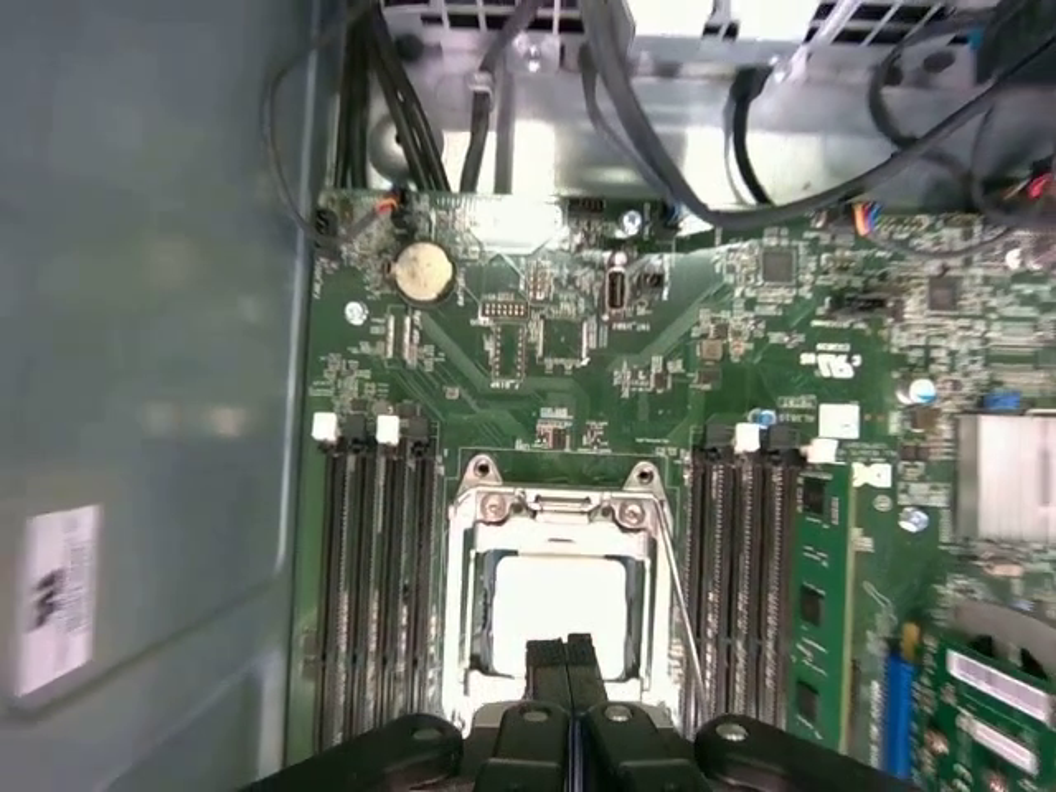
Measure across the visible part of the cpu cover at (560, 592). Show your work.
Actual size ~ 8.0 cm
Edges: (446, 592), (683, 592)
Size in pixels = 683 - 446 = 237 px
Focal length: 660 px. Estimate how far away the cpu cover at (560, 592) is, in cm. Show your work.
Distance from the camera = focal length * actual size / size in pixels = 660 * 8.0 / 237 = 22.3 cm
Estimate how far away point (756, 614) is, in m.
0.217
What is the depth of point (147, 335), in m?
0.138
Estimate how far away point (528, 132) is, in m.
0.245
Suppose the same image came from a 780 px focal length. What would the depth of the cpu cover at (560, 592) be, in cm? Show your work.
Distance from the camera = focal length * actual size / size in pixels = 780 * 8.0 / 237 = 26.3 cm
